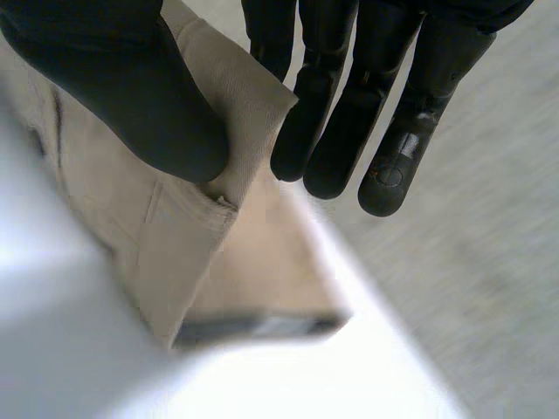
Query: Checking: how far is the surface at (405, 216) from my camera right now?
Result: 56.7 cm.
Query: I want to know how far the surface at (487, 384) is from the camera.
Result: 52.5 cm.
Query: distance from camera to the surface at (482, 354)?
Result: 52.6 cm.
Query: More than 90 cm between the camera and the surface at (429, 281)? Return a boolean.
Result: False
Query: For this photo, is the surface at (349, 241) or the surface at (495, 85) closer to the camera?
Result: The surface at (495, 85).
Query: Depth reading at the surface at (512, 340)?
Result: 50.8 cm.
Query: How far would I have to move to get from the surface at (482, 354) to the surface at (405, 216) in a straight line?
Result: 24.0 cm.
